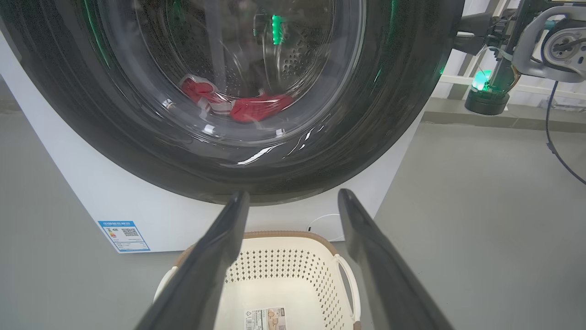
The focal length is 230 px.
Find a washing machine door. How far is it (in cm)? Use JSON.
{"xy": [115, 138], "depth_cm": 27.7}
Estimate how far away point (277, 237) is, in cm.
43.6
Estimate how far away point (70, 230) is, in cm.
55.7
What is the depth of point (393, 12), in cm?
23.7
